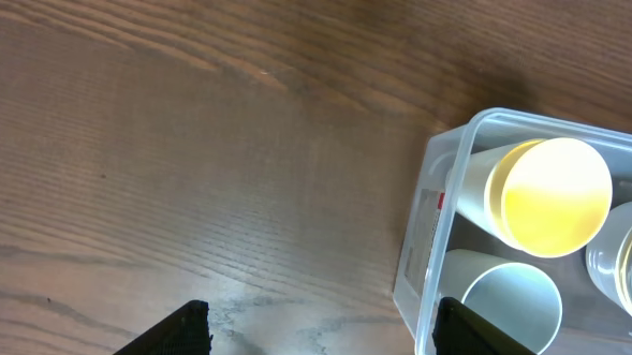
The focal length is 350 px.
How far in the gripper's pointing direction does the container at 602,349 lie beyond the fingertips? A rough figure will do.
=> 18cm
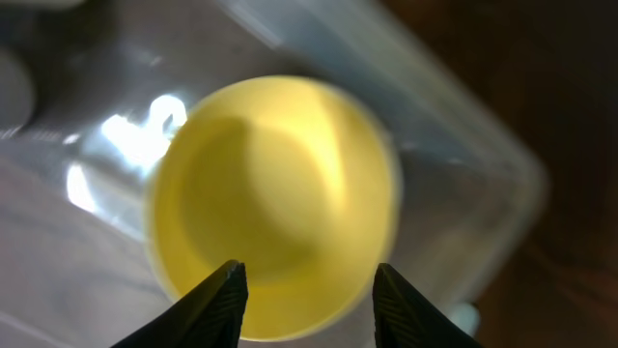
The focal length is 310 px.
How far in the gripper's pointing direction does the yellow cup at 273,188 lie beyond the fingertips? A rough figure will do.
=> 9cm
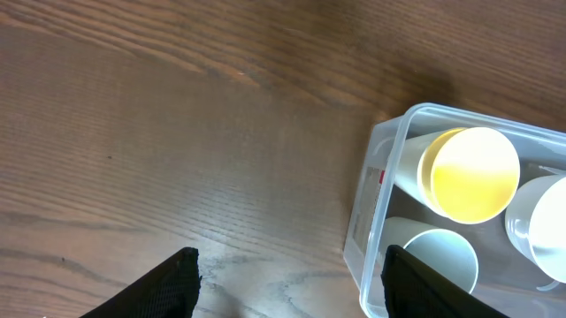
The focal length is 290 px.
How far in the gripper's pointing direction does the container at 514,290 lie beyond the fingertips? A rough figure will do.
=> 18cm
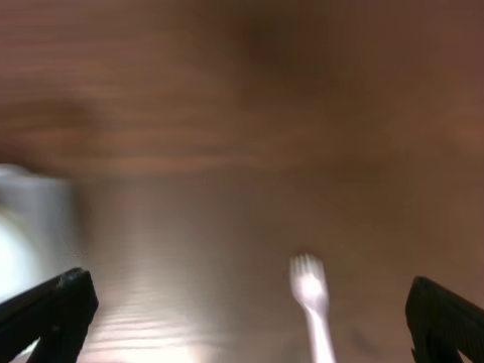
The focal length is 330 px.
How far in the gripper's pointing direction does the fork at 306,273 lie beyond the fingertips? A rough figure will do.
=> 19cm
